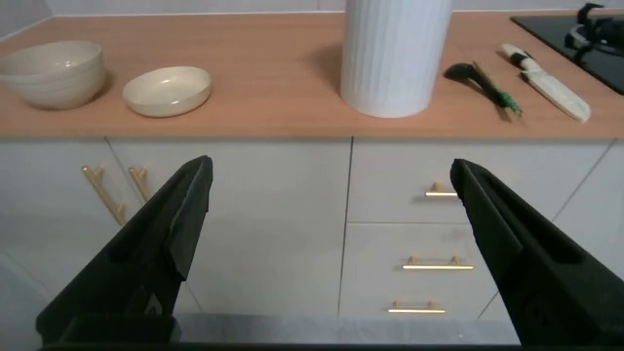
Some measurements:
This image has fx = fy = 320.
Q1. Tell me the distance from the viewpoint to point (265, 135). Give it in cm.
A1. Around 45.7cm.

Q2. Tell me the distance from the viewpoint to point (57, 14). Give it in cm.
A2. Around 87.8cm.

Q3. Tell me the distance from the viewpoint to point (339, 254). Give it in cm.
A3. Around 71.7cm.

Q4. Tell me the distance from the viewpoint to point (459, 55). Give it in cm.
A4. Around 64.1cm.

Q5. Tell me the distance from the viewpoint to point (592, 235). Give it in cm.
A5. Around 65.4cm.

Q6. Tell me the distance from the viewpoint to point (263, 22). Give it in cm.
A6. Around 80.6cm.

